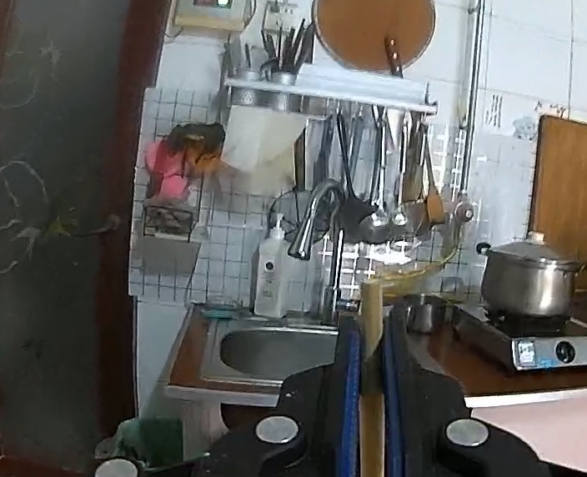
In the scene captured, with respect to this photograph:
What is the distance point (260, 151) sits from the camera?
1.286 m

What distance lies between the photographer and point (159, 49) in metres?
1.382

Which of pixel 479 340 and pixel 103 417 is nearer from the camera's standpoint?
pixel 479 340

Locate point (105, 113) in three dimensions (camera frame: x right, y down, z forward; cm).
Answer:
(-55.6, -35.0, 140.3)

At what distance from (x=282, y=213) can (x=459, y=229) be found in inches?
20.81

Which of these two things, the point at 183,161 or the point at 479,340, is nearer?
the point at 479,340

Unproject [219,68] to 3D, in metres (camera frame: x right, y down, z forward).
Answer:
(-0.217, -0.472, 1.391)

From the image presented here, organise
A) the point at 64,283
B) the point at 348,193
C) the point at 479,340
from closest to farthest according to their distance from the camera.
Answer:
the point at 479,340 < the point at 348,193 < the point at 64,283

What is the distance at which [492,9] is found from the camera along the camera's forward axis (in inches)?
57.14

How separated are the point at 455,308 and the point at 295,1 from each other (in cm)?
100.0

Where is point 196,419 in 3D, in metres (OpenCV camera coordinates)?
(-0.221, 0.396, 1.072)

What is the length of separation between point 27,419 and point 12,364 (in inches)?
7.89

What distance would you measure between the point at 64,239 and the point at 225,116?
612 millimetres

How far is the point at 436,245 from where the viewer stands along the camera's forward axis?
1488 millimetres

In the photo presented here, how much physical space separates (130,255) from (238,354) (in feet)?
1.724

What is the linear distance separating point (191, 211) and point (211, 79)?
39.9 cm

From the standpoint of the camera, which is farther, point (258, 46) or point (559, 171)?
point (559, 171)

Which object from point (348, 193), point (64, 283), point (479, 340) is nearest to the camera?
point (479, 340)

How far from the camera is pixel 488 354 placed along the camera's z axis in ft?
3.829

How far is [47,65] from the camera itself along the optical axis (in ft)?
4.504

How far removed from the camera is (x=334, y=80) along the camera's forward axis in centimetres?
139.0

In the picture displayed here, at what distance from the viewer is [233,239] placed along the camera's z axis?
145.6 cm

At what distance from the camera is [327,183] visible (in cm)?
131.6
